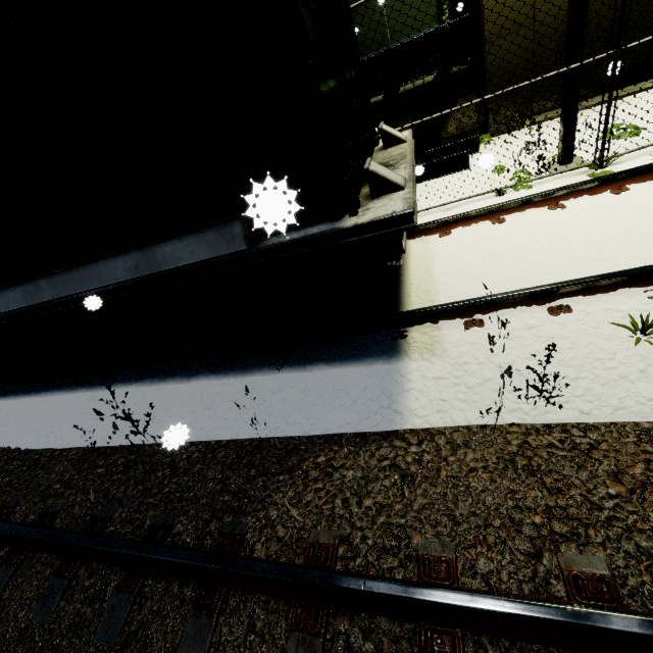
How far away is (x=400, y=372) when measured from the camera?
3062mm

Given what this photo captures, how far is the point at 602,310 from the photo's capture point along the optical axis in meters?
2.80

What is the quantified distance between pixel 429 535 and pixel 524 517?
57 cm

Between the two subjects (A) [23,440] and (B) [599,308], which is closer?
(B) [599,308]

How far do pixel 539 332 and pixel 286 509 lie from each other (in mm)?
2587

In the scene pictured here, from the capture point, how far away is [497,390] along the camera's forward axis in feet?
8.68

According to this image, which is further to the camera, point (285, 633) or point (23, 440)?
point (23, 440)

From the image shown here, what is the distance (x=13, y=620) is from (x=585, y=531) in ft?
13.2

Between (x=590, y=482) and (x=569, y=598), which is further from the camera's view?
(x=590, y=482)

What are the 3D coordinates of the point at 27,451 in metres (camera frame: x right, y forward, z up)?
(-3.94, 4.30, -1.64)

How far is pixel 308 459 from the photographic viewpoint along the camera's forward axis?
279 cm

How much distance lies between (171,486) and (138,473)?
0.55 meters

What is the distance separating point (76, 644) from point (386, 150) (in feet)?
17.0

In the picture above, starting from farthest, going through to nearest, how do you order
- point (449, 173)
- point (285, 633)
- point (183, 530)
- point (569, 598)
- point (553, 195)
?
1. point (449, 173)
2. point (553, 195)
3. point (183, 530)
4. point (285, 633)
5. point (569, 598)

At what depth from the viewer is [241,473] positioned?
288 cm

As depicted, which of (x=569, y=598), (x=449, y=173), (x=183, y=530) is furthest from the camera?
(x=449, y=173)

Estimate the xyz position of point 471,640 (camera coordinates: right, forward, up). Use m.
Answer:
(0.72, 1.61, -1.55)

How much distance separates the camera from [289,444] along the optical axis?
301cm

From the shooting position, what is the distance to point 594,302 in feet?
9.47

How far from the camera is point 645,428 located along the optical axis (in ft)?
7.14

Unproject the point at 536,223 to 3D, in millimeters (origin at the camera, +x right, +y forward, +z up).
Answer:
(2704, 4211, 1322)

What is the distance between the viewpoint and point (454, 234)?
4.66m

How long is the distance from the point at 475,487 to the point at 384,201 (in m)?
2.16
